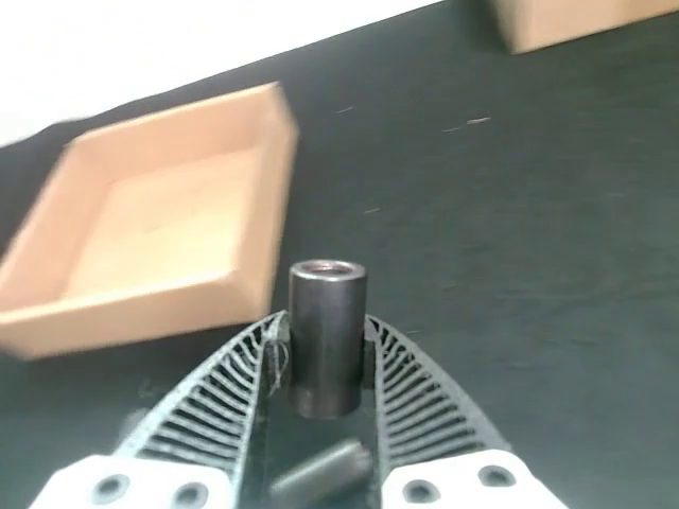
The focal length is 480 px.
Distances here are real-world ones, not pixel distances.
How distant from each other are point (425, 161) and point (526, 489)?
0.25 meters

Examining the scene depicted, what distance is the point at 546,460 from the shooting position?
176 millimetres

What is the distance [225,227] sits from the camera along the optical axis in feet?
1.07

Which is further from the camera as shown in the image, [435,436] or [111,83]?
[111,83]

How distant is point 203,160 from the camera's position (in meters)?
0.39

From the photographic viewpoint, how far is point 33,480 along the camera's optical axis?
9.58 inches

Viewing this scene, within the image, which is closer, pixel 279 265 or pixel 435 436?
pixel 435 436

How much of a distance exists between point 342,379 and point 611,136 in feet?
0.78

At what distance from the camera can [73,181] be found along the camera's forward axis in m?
0.36

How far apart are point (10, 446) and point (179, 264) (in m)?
0.14

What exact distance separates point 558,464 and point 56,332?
10.25 inches

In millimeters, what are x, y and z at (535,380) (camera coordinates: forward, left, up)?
(195, -75, -51)

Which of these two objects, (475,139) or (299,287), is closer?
(299,287)

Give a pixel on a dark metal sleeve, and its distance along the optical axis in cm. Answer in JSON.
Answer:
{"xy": [326, 337], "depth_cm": 11.8}

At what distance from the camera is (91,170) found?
0.39 metres

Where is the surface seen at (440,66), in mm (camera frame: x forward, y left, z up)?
(376, -70, 148)

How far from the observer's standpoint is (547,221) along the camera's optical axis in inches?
9.72

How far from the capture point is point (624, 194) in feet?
0.81
